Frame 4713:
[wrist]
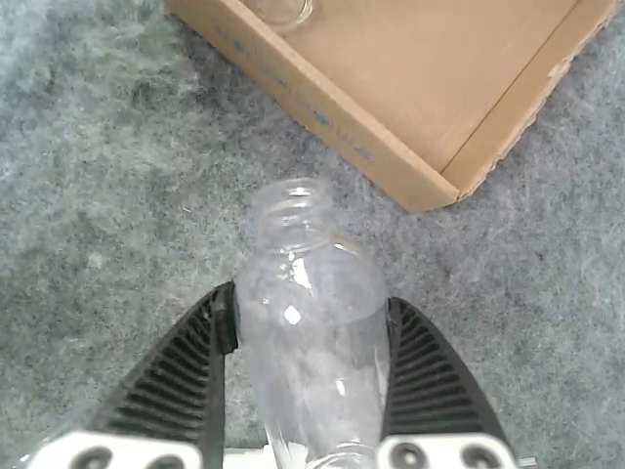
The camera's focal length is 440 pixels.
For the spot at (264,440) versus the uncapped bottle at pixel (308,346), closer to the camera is the uncapped bottle at pixel (308,346).
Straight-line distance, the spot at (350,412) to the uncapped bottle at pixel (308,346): 1.0 inches.
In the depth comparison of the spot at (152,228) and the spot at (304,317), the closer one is the spot at (304,317).
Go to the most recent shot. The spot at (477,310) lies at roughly 8.8 inches from the camera.
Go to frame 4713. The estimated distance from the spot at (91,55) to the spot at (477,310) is 8.9 inches.
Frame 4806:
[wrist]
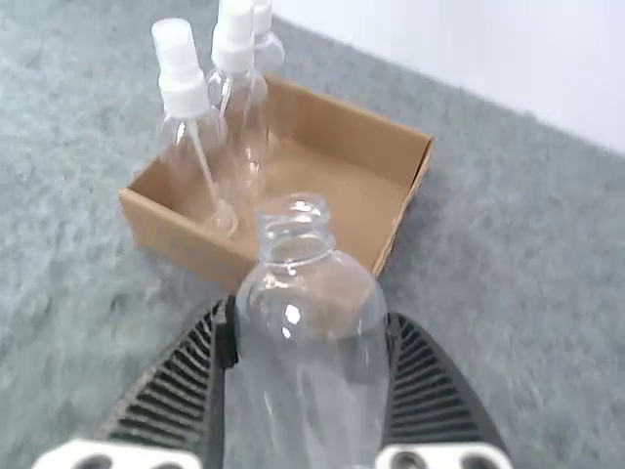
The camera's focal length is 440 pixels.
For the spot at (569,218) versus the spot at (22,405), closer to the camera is the spot at (22,405).
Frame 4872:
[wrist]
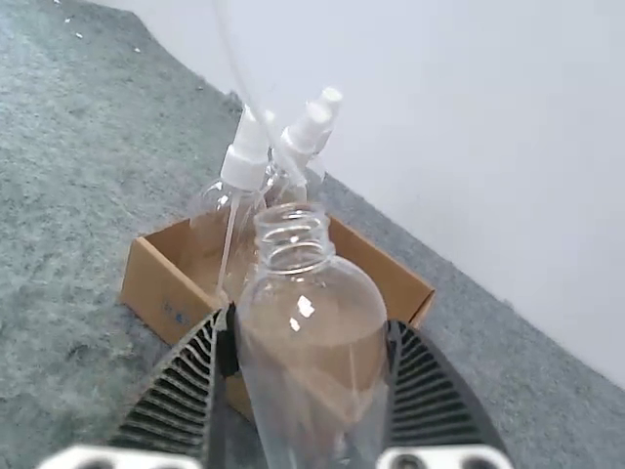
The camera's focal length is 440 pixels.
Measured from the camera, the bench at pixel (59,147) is 14.7 inches away.
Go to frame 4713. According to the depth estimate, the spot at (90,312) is 7.9 inches from the camera.
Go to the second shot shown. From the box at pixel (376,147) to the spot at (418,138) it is 1.4 inches.
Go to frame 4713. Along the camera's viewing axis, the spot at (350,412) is 5.3 inches out.
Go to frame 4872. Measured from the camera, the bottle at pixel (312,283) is 4.6 inches away.
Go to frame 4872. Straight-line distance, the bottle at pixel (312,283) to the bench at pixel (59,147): 13.8 inches.
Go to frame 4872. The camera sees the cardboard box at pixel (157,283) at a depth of 9.9 inches.
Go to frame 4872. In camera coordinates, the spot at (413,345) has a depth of 4.4 inches.
